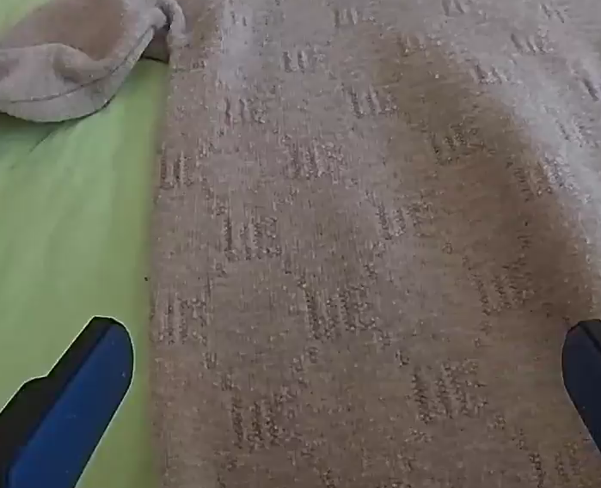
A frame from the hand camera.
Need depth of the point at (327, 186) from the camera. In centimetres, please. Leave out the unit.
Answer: 22.8
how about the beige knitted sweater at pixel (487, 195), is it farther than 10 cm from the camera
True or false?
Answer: true
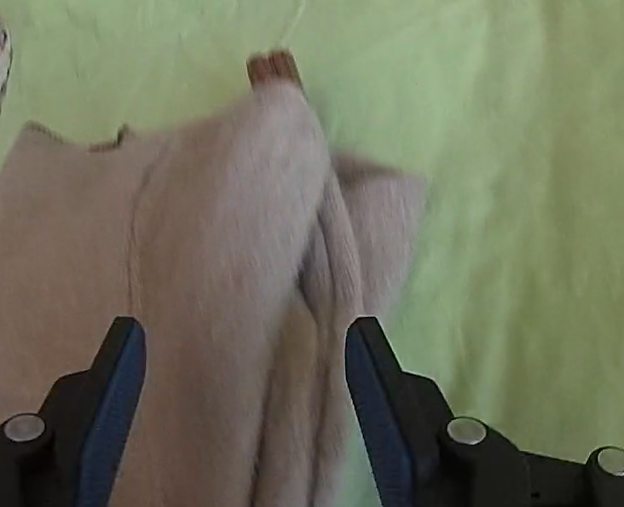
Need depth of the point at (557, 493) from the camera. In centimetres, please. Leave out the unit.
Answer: 7.4
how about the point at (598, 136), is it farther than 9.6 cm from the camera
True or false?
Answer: true
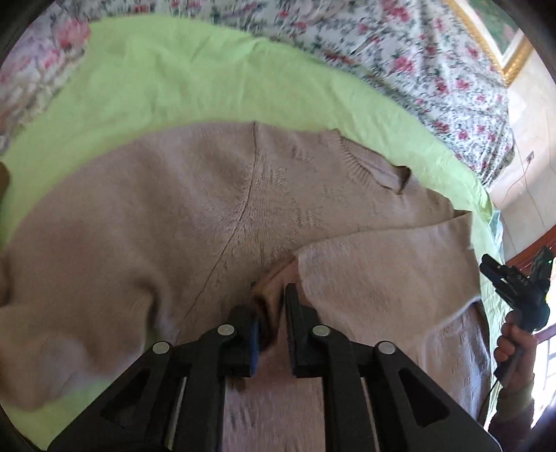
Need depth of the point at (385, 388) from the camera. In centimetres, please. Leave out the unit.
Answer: 4.9
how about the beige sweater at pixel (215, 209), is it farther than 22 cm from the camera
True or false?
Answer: false
